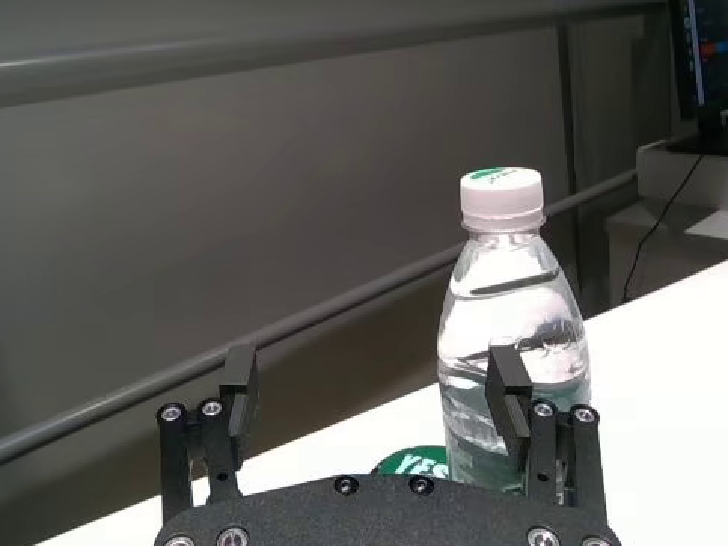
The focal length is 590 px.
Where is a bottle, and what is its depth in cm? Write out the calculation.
Pixel: (508, 293)
Edge pixels: (439, 332), (582, 324)
Span in the image = √((582 - 439)² + (332 - 324)²) = 143 px
Physical span ≈ 5.6 cm
Depth = focal length · physical span / span in the image = 590 · 5.6 / 143 = 23.1 cm
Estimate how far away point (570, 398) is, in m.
0.224
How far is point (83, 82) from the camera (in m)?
0.549
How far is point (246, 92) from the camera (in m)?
0.849
